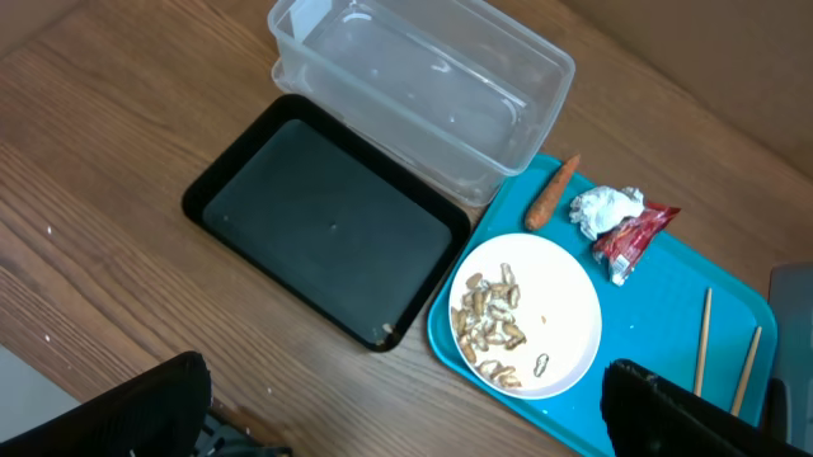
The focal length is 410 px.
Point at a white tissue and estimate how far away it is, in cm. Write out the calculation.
Location: (602, 207)
Edge pixels: (577, 223), (638, 189)
Span in pixels = √((638 − 577)² + (223 − 189)²) = 70 px
True span ≈ 8.9 cm
Depth = focal length × true span ÷ span in pixels = 410 × 8.9 ÷ 70 = 52.1 cm
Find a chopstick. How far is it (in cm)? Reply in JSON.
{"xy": [757, 334], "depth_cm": 54.3}
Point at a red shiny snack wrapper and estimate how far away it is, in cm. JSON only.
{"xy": [623, 245], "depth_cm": 51.4}
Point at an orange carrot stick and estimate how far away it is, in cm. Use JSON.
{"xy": [540, 213], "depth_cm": 50.5}
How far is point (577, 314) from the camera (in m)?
0.492
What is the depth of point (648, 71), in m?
0.646
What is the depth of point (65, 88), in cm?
46.1
